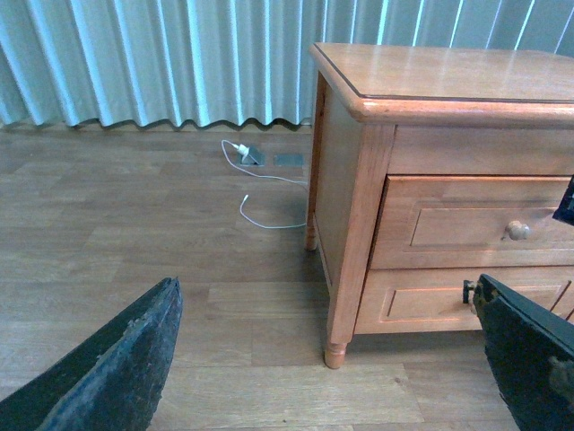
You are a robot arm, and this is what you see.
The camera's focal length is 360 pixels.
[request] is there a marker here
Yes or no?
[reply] no
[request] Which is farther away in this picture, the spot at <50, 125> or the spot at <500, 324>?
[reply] the spot at <50, 125>
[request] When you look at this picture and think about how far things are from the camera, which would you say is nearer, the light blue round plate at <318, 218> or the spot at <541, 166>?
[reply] not visible
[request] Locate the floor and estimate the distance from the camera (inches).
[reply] <134, 242>, 38.8 inches
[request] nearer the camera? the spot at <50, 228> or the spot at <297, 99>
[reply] the spot at <50, 228>
